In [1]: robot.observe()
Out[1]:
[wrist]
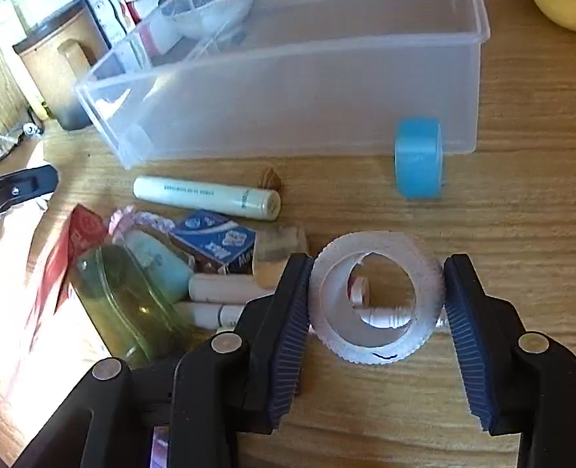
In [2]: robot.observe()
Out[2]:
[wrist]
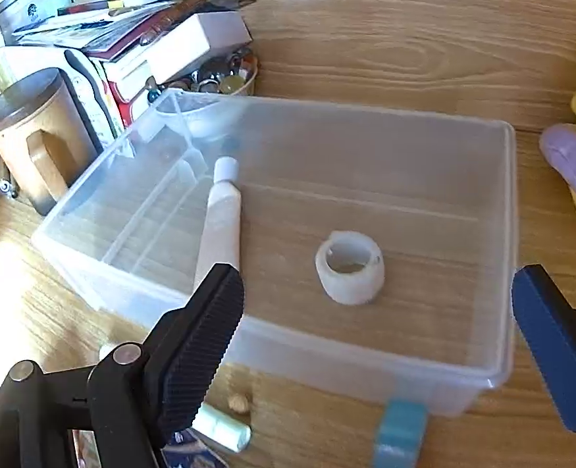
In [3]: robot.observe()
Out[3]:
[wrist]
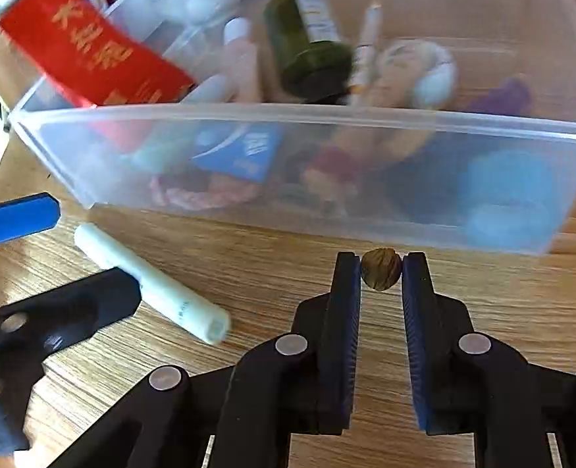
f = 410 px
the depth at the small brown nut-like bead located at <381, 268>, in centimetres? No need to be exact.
roughly 13 centimetres
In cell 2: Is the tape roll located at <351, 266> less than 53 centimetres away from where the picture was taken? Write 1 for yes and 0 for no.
1
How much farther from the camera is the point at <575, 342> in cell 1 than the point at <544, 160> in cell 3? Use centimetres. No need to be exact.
3 centimetres
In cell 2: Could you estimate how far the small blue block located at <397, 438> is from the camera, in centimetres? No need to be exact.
roughly 15 centimetres
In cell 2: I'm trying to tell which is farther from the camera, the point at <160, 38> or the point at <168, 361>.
the point at <160, 38>
